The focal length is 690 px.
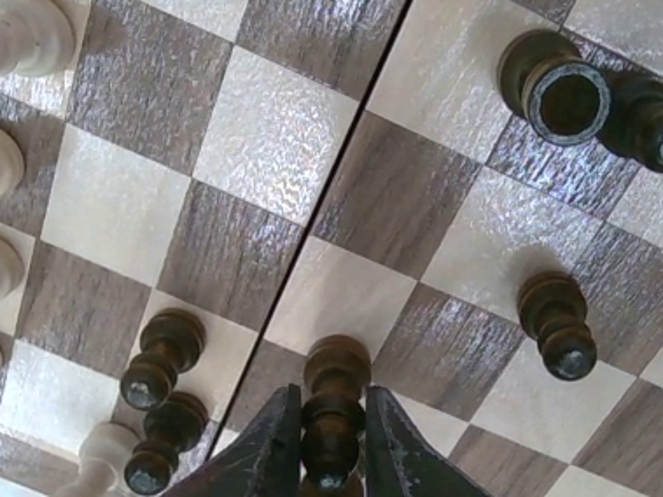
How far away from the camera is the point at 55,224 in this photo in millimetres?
165

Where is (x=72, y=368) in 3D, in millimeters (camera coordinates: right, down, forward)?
(-68, 32, 181)

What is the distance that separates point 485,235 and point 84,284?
9.8cm

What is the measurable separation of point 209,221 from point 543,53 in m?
0.080

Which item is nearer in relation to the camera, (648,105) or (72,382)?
(648,105)

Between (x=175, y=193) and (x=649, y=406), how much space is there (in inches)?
4.99

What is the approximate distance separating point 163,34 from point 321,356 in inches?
3.13

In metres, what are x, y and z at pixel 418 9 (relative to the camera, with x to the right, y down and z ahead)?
(0.017, -0.046, 0.138)

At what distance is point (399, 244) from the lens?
0.515ft

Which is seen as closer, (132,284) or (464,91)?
(464,91)

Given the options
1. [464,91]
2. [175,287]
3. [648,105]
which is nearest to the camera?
[648,105]

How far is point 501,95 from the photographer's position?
0.141 meters

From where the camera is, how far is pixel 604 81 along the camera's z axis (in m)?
0.109

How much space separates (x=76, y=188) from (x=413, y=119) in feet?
0.258

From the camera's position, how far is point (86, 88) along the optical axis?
15.2cm

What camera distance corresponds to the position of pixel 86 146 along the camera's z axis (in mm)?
157

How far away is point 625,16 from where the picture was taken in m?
0.134

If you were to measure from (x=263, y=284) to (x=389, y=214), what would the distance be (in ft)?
0.114

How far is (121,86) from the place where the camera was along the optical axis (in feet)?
0.495

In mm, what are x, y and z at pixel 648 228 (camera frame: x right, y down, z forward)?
(70, -4, 149)

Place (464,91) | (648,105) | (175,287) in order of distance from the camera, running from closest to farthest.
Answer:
(648,105), (464,91), (175,287)

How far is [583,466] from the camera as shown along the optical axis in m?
0.175
